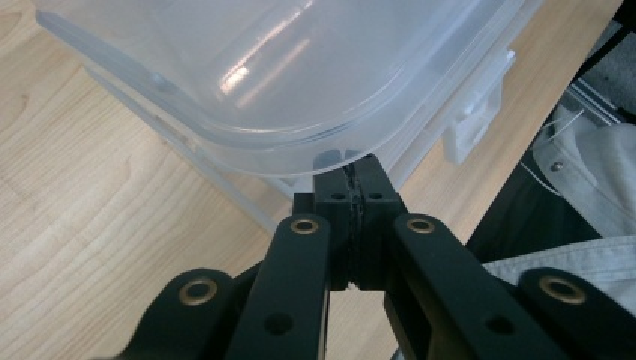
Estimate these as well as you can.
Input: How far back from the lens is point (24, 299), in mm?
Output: 225
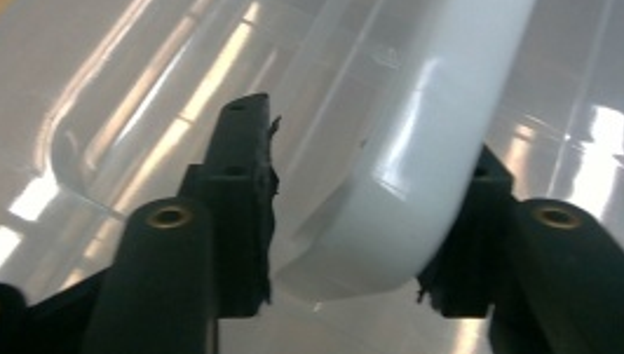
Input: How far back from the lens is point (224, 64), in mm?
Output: 320
